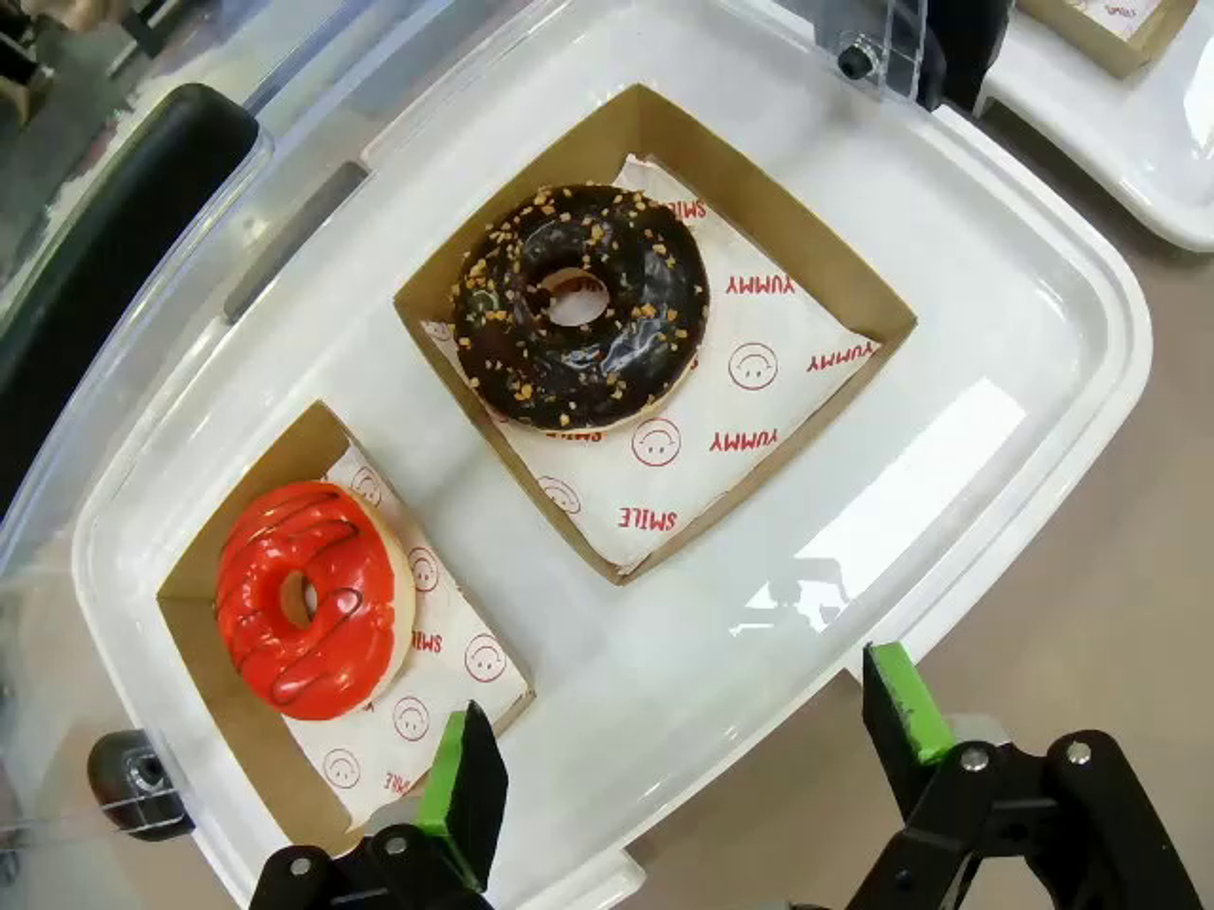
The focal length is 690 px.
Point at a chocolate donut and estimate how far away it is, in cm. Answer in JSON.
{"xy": [554, 378], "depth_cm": 22.8}
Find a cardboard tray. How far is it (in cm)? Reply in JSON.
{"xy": [638, 122], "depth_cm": 24.2}
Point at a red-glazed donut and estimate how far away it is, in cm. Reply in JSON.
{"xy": [310, 529], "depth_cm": 23.9}
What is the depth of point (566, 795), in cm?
23.5
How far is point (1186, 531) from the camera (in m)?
0.199
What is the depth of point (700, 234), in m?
0.245
